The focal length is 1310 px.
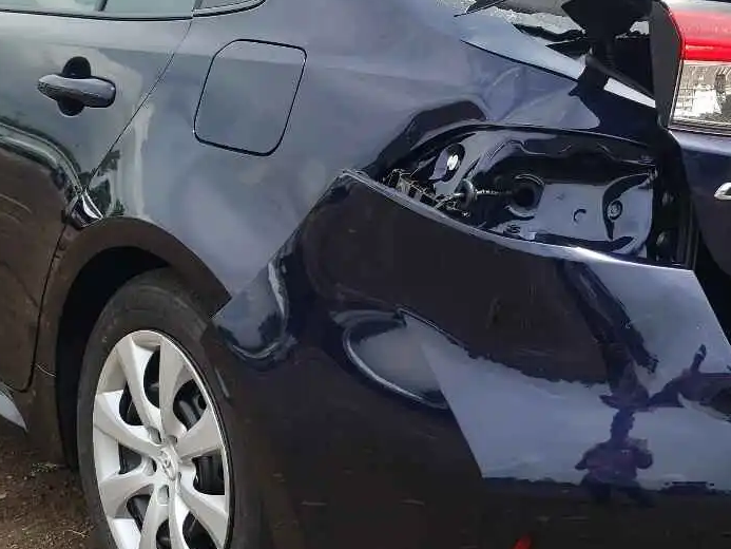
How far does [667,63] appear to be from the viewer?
1.95 meters

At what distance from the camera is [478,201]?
2.02 meters

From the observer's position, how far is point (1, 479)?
356 centimetres

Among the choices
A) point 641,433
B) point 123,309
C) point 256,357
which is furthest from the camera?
point 123,309

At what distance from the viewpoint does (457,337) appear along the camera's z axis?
201 cm

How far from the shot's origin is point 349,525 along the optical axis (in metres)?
2.17

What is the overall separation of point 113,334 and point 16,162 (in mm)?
510

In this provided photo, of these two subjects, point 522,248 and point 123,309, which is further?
point 123,309

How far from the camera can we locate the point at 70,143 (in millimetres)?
2802

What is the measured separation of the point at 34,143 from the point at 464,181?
123 cm

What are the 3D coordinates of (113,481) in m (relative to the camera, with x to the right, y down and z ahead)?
(-0.53, 0.44, 2.79)

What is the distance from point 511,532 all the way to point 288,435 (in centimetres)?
44

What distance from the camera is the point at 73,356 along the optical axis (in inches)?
116

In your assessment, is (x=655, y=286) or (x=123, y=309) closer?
(x=655, y=286)

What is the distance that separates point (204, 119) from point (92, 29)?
545mm

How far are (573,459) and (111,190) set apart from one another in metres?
1.17

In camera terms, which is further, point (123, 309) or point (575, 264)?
point (123, 309)

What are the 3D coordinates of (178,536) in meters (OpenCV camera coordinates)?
(-0.37, 0.52, 2.61)

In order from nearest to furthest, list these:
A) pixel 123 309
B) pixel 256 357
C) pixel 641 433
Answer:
1. pixel 641 433
2. pixel 256 357
3. pixel 123 309

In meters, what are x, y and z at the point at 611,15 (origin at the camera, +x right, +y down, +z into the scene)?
(0.39, -0.41, 2.05)

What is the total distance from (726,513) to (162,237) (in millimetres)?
1165

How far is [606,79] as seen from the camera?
6.64 feet

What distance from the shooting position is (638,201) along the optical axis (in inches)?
78.0
